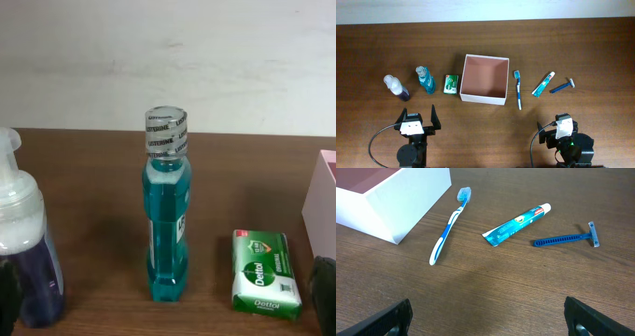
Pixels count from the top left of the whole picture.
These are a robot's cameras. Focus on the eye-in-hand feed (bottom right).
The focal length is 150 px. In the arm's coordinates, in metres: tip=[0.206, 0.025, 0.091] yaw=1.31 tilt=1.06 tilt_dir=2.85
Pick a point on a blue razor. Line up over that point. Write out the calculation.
Blue razor: at (567, 239)
Where the gripper would land: (479, 332)
Error right in the image ≈ 0.147 m
Error up in the image ≈ 0.143 m
Image right, in the arm's axes = (cos(yaw), sin(yaw)) = (cos(1.31), sin(1.31)) = (0.258, 0.966)
Image up, in the arm's axes = (-sin(yaw), cos(yaw)) = (-0.966, 0.258)
Move = error right * image right + error up * image up = 0.147 * (0.258, 0.966) + 0.143 * (-0.966, 0.258) = (-0.100, 0.179) m
New position = tip + move = (0.206, 0.025) + (-0.100, 0.179) = (0.106, 0.204) m
Length of the move = sqrt((-0.100)^2 + 0.179^2) = 0.205 m
Lined up before the move (within 0.02 m)? 0.205 >= 0.02, so no
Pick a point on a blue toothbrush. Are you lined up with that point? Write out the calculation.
Blue toothbrush: at (450, 223)
Where the gripper would land: (479, 332)
Error right in the image ≈ -0.056 m
Error up in the image ≈ 0.166 m
Image right, in the arm's axes = (cos(yaw), sin(yaw)) = (cos(1.31), sin(1.31)) = (0.258, 0.966)
Image up, in the arm's axes = (-sin(yaw), cos(yaw)) = (-0.966, 0.258)
Move = error right * image right + error up * image up = -0.056 * (0.258, 0.966) + 0.166 * (-0.966, 0.258) = (-0.175, -0.011) m
New position = tip + move = (0.206, 0.025) + (-0.175, -0.011) = (0.031, 0.014) m
Length of the move = sqrt((-0.175)^2 + (-0.011)^2) = 0.175 m
Lined up (within 0.02 m)? 0.175 >= 0.02, so no
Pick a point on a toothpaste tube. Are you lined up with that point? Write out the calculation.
Toothpaste tube: at (516, 225)
Where the gripper would land: (479, 332)
Error right in the image ≈ 0.058 m
Error up in the image ≈ 0.163 m
Image right, in the arm's axes = (cos(yaw), sin(yaw)) = (cos(1.31), sin(1.31)) = (0.258, 0.966)
Image up, in the arm's axes = (-sin(yaw), cos(yaw)) = (-0.966, 0.258)
Move = error right * image right + error up * image up = 0.058 * (0.258, 0.966) + 0.163 * (-0.966, 0.258) = (-0.142, 0.098) m
New position = tip + move = (0.206, 0.025) + (-0.142, 0.098) = (0.064, 0.123) m
Length of the move = sqrt((-0.142)^2 + 0.098^2) = 0.173 m
Lined up (within 0.02 m)? 0.173 >= 0.02, so no
